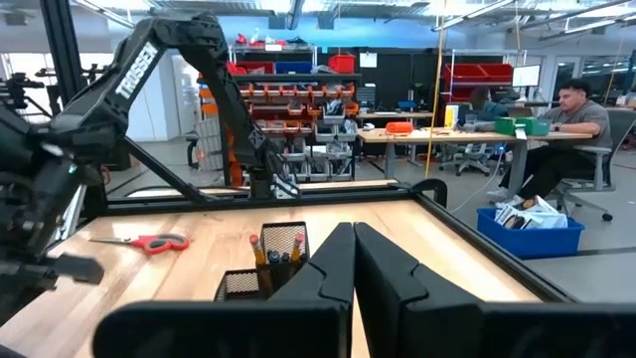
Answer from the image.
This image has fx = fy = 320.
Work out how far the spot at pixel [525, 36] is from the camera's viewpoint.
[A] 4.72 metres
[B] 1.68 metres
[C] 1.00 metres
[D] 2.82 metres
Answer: A
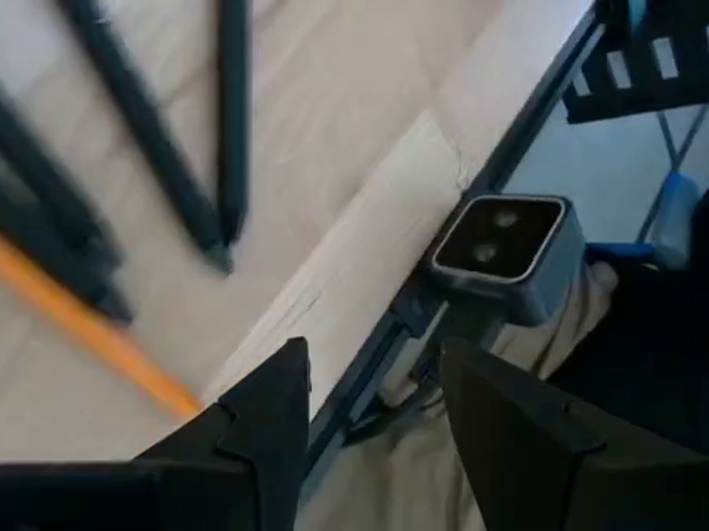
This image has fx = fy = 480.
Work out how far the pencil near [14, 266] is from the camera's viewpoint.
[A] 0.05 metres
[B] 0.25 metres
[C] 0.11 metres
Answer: C
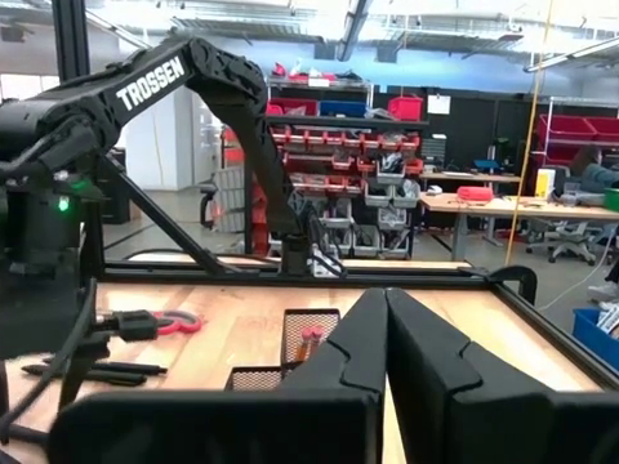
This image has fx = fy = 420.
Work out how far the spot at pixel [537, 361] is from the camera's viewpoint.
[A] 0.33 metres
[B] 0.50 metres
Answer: B
